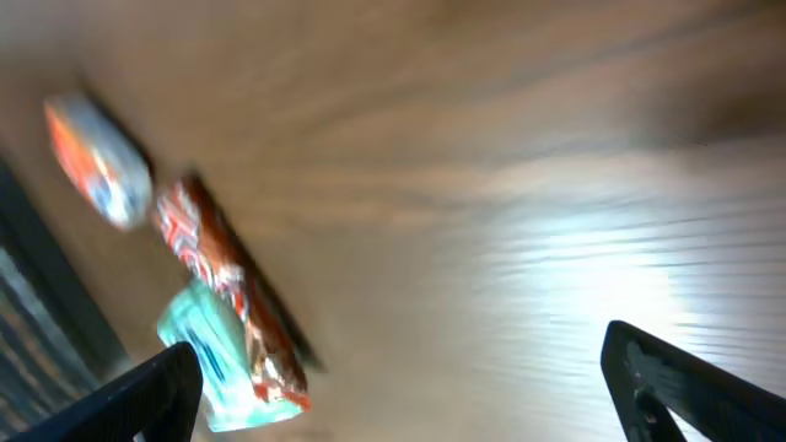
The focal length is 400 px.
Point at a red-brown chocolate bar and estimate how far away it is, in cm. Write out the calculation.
Position in the image: (187, 216)
Edge pixels: (171, 190), (300, 407)
Apparent size = √((300 - 171)² + (407 - 190)²) = 252 px
Physical size ≈ 16.8 cm
Depth = focal length · physical size / apparent size = 400 · 16.8 / 252 = 26.7 cm
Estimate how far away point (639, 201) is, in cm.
12.8
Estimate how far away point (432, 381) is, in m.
0.222
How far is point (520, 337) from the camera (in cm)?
17.7
